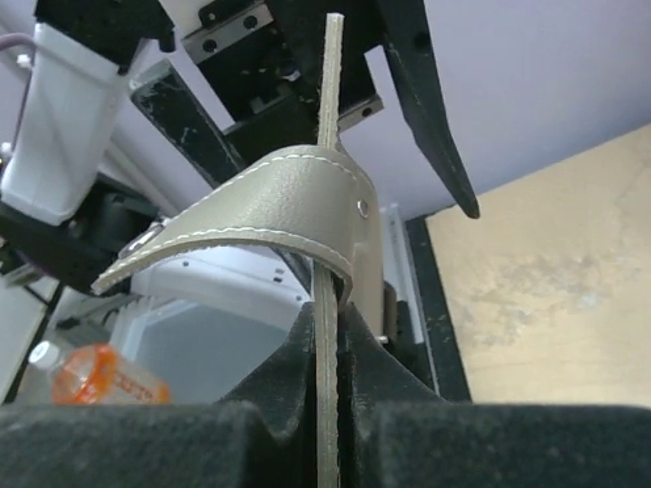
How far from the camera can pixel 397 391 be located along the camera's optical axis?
8.1 centimetres

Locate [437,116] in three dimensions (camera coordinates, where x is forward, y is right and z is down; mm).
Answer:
(227, 49, -56)

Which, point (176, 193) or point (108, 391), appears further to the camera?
point (176, 193)

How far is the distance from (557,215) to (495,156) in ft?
0.447

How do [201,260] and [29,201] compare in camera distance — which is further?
[201,260]

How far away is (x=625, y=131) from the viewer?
700mm

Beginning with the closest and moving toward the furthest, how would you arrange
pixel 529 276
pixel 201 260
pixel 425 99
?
pixel 425 99
pixel 201 260
pixel 529 276

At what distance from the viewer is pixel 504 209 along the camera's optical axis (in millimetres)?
696

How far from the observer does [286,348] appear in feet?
0.342

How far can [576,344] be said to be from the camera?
52.1 cm

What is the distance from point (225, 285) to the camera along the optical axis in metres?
0.475

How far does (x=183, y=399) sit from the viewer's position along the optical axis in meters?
0.772

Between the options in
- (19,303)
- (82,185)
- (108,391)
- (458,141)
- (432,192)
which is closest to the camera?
(82,185)

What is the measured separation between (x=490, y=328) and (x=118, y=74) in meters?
0.460

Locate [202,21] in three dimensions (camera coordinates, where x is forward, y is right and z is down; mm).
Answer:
(219, -52, -94)

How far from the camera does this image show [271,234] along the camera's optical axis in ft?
0.282

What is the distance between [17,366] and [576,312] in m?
2.936

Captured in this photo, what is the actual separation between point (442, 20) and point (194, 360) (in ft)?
1.992

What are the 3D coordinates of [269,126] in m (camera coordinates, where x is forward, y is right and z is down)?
(0.254, -0.027, -0.058)

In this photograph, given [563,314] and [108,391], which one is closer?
[563,314]

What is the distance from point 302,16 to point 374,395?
0.183 m

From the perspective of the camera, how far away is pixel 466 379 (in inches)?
22.00

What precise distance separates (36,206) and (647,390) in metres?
0.549
